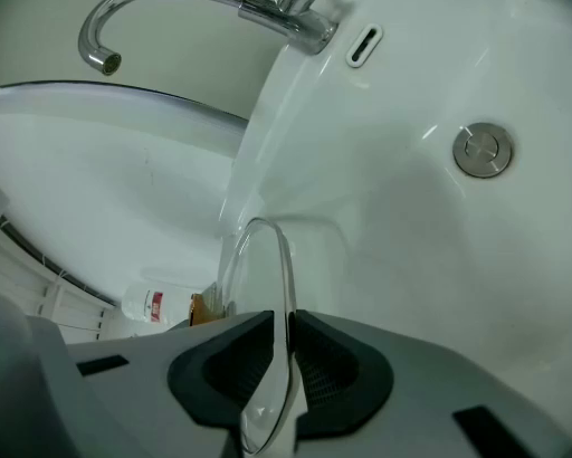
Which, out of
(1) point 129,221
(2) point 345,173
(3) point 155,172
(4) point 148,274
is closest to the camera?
(2) point 345,173

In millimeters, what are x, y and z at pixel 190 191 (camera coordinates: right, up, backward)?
(-240, 94, -385)

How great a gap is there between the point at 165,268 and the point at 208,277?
0.24 metres

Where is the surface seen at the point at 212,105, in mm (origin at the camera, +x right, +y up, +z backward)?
(-181, 308, -345)

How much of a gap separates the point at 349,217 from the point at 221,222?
34.0 cm

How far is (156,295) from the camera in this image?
0.89 metres

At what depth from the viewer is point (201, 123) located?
33.5 centimetres

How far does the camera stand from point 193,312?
0.601ft

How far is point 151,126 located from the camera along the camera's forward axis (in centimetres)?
26.2

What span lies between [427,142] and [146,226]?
29.12 inches

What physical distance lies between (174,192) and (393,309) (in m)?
0.50

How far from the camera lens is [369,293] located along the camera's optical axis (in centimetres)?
19.4

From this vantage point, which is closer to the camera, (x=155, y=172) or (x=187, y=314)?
(x=155, y=172)

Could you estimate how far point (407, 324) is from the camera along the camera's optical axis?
0.15m

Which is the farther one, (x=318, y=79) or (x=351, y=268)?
(x=351, y=268)

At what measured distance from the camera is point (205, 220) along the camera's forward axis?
18.95 inches

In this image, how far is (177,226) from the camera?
19.63 inches

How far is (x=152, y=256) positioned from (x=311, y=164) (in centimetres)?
83.9

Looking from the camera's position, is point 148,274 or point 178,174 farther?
point 148,274

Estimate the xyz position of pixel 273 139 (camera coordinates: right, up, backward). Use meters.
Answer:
(-0.020, 0.141, -0.246)

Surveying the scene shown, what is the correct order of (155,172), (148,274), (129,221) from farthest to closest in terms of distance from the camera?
(148,274) → (129,221) → (155,172)

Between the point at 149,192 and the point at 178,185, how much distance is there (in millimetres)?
102

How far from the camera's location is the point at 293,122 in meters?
0.18
